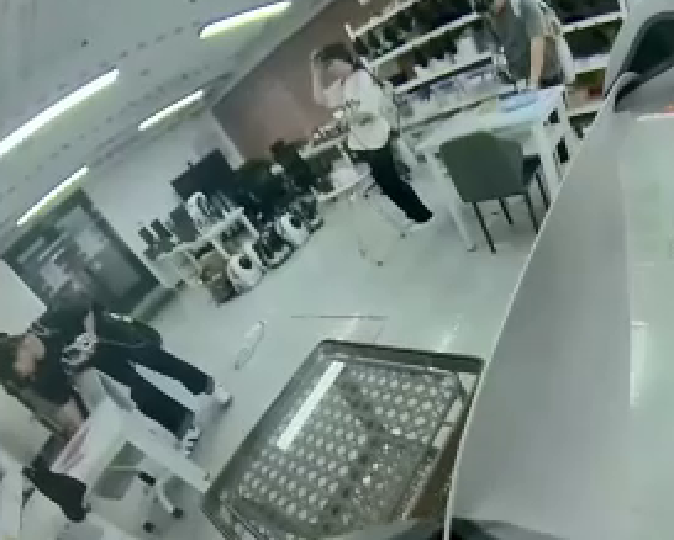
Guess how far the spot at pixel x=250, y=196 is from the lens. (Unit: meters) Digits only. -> 5.353
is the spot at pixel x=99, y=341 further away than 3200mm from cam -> No.
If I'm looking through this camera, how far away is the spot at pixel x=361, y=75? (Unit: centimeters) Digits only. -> 275.8
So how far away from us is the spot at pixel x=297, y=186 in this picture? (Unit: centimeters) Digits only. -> 552.7
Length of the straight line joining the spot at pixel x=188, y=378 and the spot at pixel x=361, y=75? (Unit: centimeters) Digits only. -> 246.7
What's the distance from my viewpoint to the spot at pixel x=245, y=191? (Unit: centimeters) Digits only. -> 537.5
